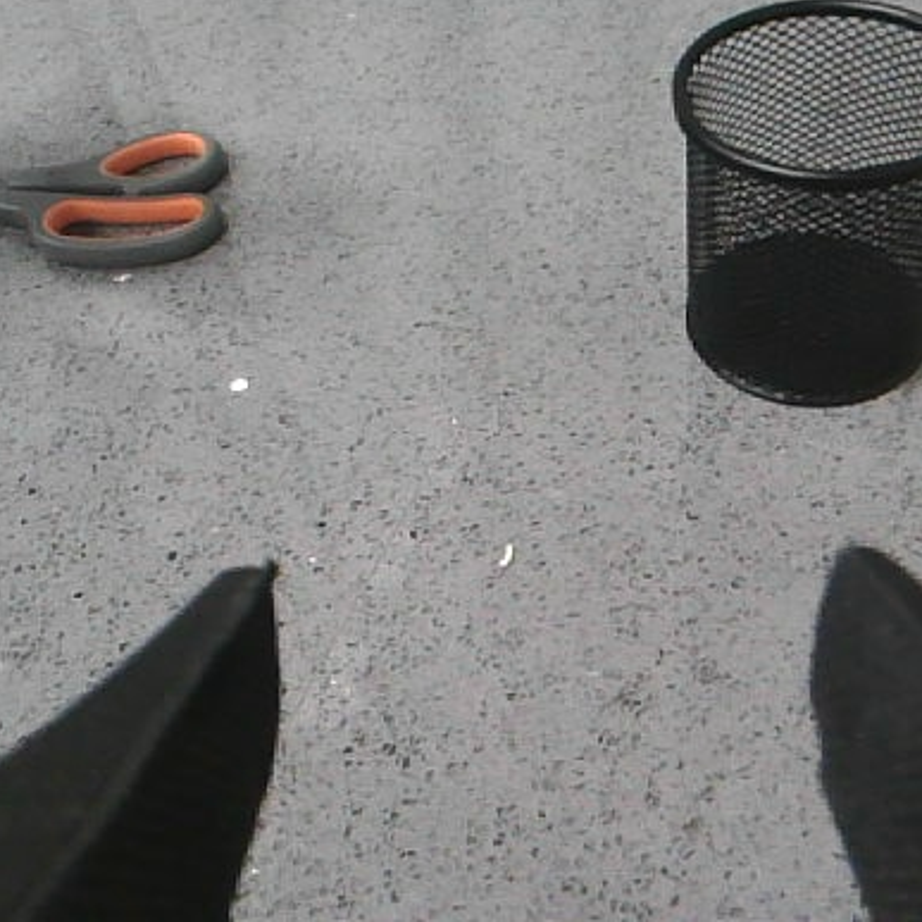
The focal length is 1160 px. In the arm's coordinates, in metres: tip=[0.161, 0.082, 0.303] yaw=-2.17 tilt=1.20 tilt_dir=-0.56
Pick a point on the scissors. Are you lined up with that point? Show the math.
Scissors: pixel (94, 213)
Where the gripper would land if lowered straight down: below the picture
Error right in the picture: about -0.192 m
Error up in the picture: about 0.306 m
Picture right, in the arm's axes = (cos(yaw), sin(yaw)) = (cos(-2.17), sin(-2.17)) = (-0.564, -0.826)
Picture up, in the arm's axes = (-sin(yaw), cos(yaw)) = (0.826, -0.564)
Move = error right * picture right + error up * picture up = -0.192 * (-0.564, -0.826) + 0.306 * (0.826, -0.564) = (0.361, -0.014) m
Target = tip + move = (0.161, 0.082) + (0.361, -0.014) = (0.522, 0.068) m
Distance to move = sqrt(0.361^2 + (-0.014)^2) = 0.361 m
Lined up (within 0.02 m)? 0.361 >= 0.02, so no
